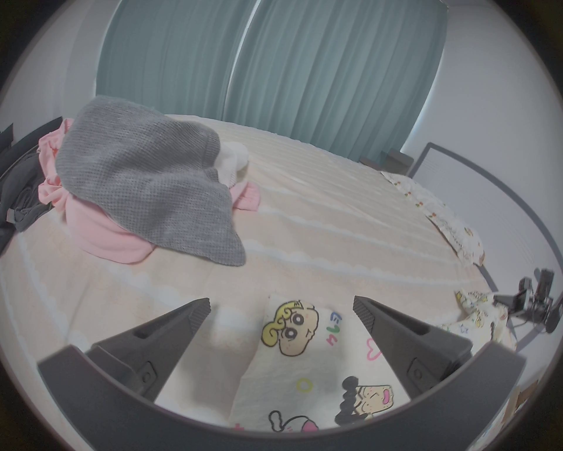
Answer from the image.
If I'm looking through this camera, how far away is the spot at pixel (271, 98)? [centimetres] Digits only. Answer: 95.6
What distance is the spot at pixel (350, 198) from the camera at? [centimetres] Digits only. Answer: 36.9
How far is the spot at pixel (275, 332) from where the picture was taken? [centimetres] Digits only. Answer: 10.4
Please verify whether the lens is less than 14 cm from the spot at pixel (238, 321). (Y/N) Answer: Y
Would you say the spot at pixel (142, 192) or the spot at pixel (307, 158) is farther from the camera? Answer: spot at pixel (307, 158)
